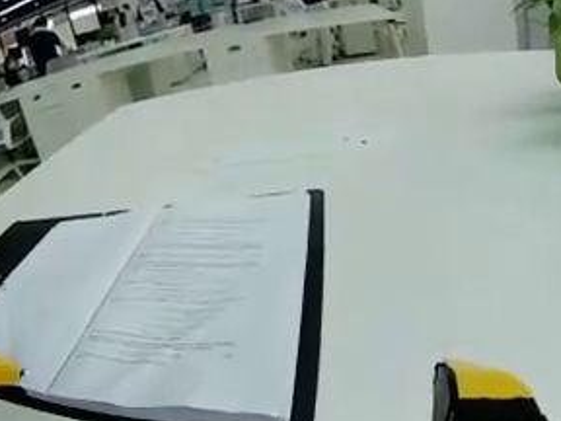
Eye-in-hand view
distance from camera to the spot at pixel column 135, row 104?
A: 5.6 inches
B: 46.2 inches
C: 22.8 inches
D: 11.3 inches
B: 46.2 inches
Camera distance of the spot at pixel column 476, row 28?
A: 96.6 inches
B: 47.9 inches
A: 96.6 inches
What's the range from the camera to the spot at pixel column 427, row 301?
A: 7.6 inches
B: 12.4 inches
B: 12.4 inches
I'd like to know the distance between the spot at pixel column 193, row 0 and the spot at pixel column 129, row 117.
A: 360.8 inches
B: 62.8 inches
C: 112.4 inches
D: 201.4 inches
D: 201.4 inches
